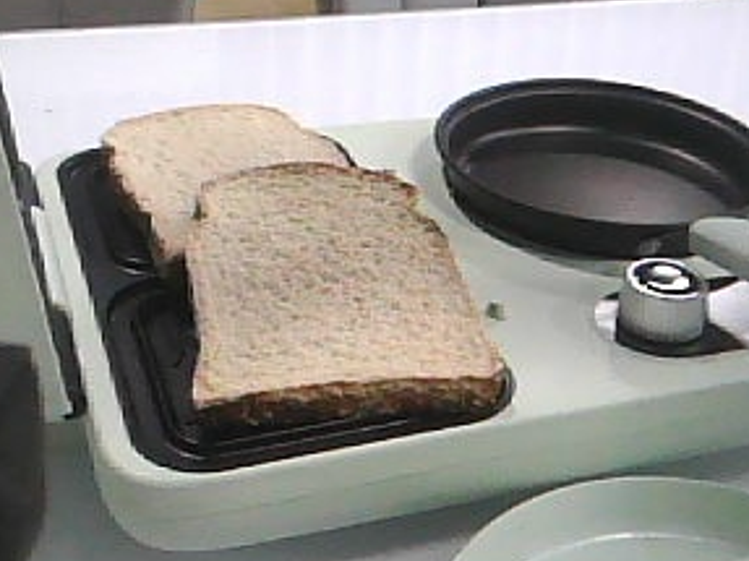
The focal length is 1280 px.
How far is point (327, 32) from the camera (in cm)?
95.3
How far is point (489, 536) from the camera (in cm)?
43.8
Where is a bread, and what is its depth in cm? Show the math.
Position in the image: (337, 314)
Endpoints: (193, 300), (464, 286)
Apparent span = sqrt((464 - 193)^2 + (300 - 286)^2) = 271 px
Real span ≈ 10.1 cm
Depth = focal length * real span / apparent span = 1280 * 10.1 / 271 = 47.7 cm
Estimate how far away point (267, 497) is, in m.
0.413
